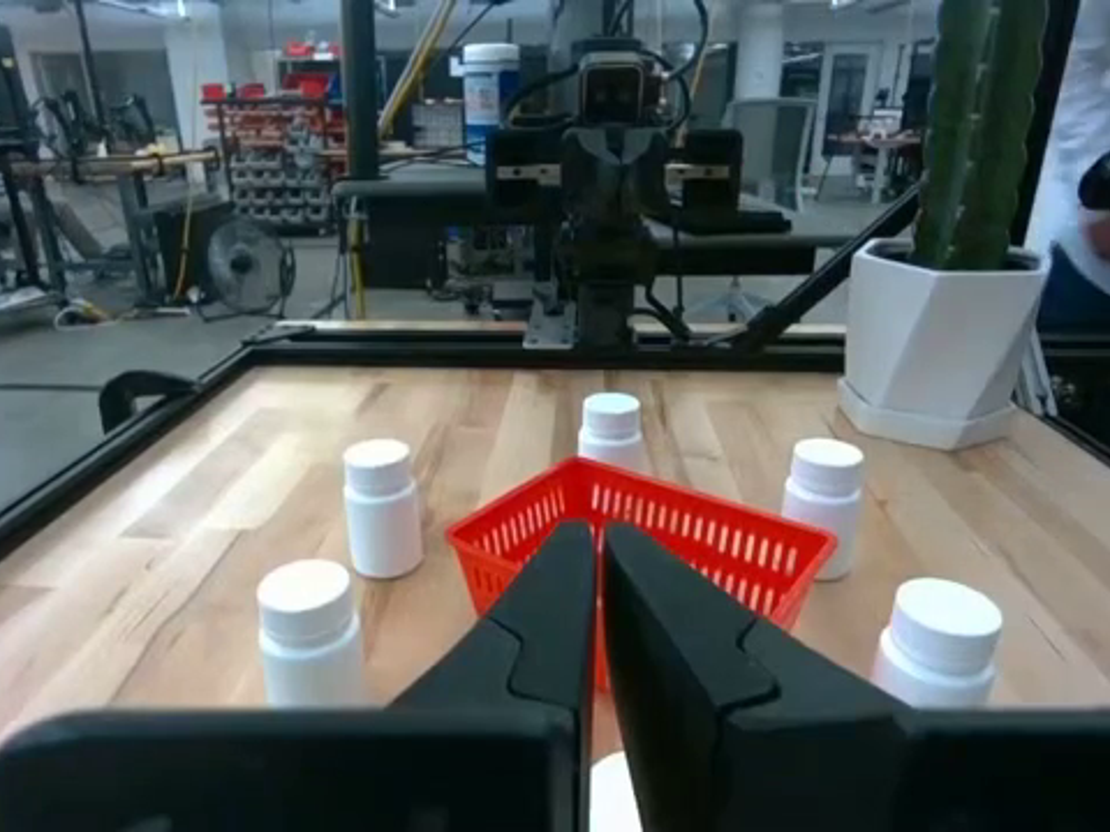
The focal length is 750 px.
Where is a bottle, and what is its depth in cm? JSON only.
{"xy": [304, 592], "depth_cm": 27.0}
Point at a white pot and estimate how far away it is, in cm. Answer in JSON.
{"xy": [935, 322], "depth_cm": 49.8}
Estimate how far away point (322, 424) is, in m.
0.505
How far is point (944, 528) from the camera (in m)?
0.389
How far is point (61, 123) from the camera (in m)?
3.404
